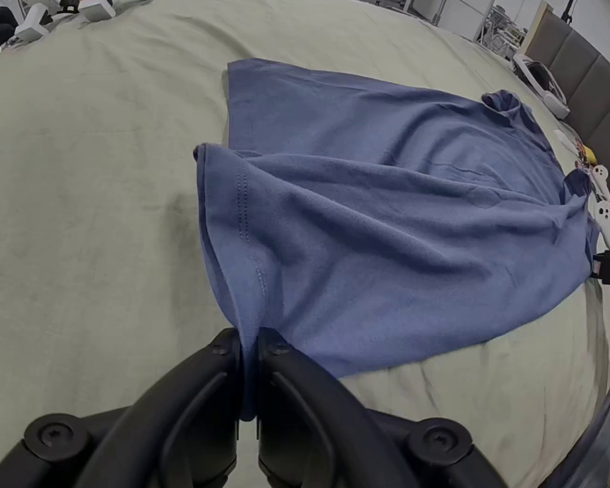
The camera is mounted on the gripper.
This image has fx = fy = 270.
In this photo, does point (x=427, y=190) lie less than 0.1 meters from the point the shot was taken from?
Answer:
No.
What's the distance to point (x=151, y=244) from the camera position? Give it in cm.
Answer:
15.3 centimeters.
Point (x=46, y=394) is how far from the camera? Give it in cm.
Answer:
9.2 centimeters.
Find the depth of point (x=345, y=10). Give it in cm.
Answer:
49.4 centimeters.
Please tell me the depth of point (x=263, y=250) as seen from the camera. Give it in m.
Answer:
0.147 meters.
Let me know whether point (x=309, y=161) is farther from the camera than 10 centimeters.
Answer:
Yes.
